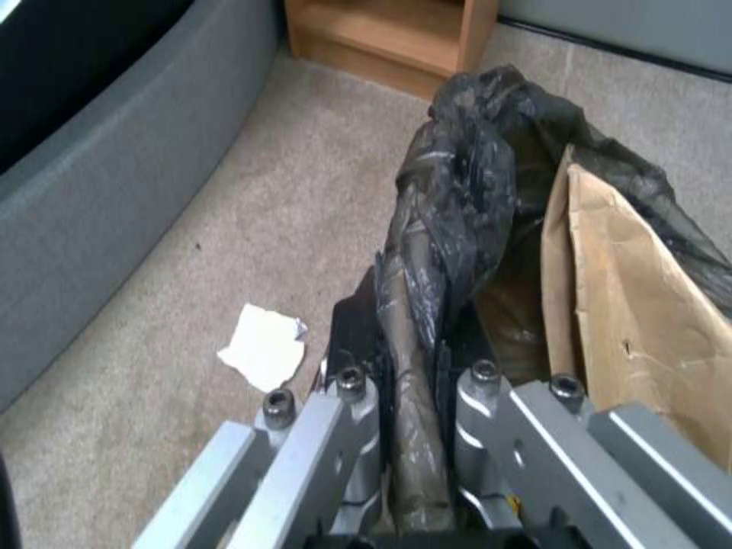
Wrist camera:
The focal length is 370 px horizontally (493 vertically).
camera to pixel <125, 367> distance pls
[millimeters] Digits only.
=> 537
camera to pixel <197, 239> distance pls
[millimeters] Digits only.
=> 637
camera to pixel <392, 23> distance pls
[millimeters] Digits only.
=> 792
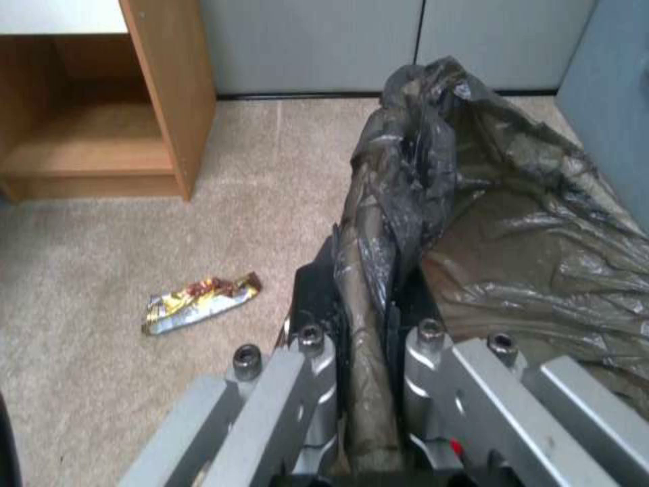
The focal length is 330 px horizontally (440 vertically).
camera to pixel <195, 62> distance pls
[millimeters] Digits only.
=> 761
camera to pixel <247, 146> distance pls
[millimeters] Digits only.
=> 829
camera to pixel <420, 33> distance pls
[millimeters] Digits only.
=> 821
